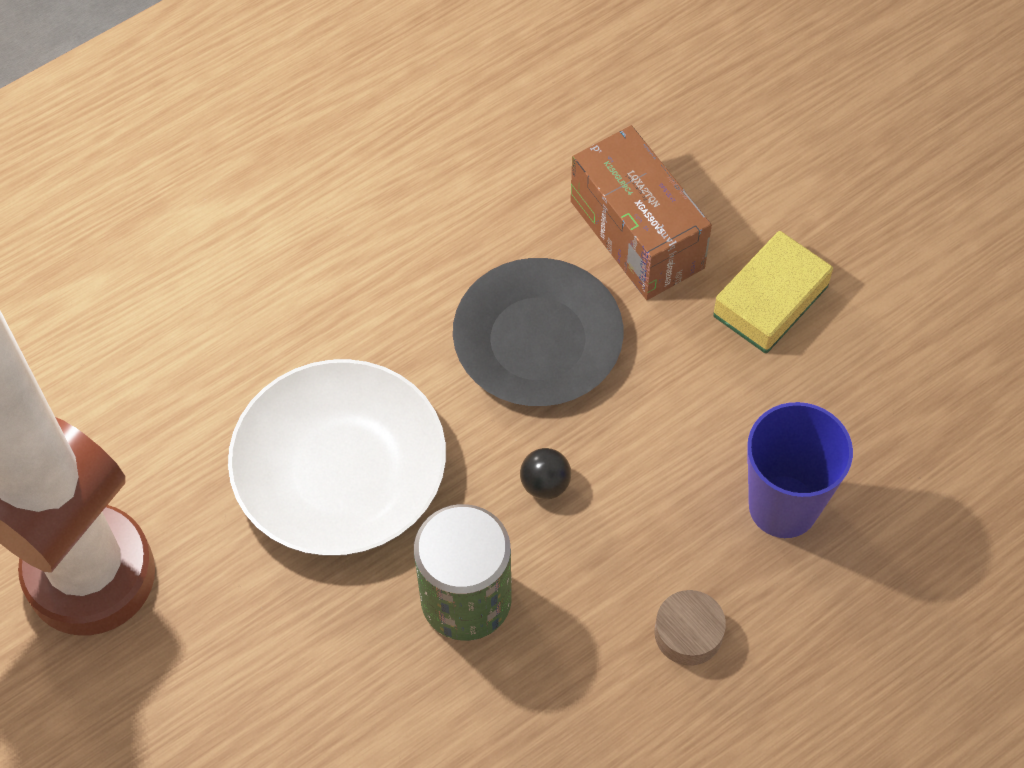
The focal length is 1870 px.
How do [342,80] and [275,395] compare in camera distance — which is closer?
[275,395]

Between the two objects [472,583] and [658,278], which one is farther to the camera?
[658,278]

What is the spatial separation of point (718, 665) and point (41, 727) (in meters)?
0.538

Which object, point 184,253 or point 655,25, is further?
point 655,25

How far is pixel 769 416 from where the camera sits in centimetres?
148.5

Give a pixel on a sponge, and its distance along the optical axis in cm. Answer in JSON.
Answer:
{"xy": [772, 291], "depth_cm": 162.2}

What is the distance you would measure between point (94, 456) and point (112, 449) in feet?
0.727

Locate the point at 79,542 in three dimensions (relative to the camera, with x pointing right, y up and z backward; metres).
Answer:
(-0.327, -0.120, -1.415)

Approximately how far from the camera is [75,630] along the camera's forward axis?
1.499 metres

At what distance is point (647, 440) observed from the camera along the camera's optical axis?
1592 millimetres

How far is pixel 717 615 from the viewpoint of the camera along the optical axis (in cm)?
149.2

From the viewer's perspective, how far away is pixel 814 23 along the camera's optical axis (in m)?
1.801

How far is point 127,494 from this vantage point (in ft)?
5.158

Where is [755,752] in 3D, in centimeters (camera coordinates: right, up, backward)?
(19.0, -28.8, -146.3)

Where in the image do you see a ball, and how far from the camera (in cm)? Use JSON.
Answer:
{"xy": [545, 473], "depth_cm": 153.3}

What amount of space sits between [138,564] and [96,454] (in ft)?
0.526

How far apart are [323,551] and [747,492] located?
0.357m

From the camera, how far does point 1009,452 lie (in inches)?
62.36

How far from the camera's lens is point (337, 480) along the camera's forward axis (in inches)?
61.89
